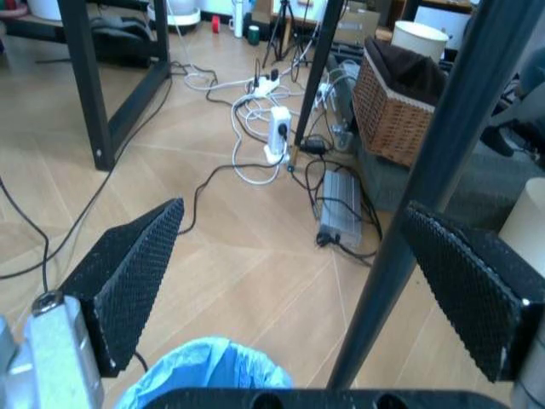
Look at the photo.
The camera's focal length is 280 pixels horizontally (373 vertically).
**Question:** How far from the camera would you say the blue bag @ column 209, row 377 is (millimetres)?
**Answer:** 410 mm

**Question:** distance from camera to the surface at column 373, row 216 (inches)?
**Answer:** 41.0 in

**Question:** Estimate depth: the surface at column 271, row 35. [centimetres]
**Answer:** 221.2 cm

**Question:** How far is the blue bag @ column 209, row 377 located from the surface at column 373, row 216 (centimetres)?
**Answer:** 80.8 cm

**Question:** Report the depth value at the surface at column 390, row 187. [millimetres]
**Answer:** 1028 mm

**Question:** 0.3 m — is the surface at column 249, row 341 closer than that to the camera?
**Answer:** no

